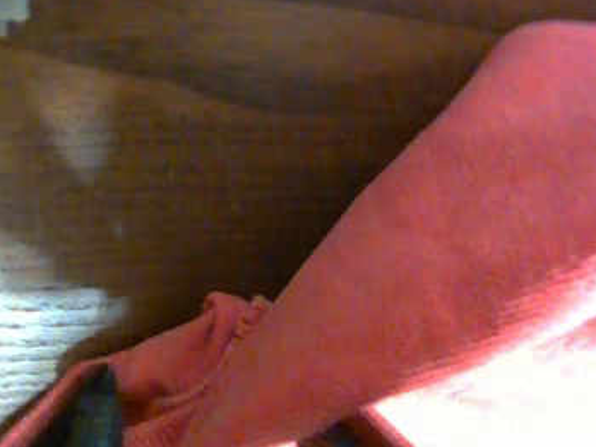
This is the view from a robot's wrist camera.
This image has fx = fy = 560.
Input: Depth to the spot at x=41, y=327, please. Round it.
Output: 4 inches.
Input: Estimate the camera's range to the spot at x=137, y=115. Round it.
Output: 4 inches.
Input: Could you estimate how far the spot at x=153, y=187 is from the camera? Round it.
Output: 4 inches.
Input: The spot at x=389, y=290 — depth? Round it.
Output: 3 inches.
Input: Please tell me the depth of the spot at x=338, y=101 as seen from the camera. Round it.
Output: 4 inches.
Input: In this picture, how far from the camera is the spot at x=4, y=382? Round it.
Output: 4 inches.
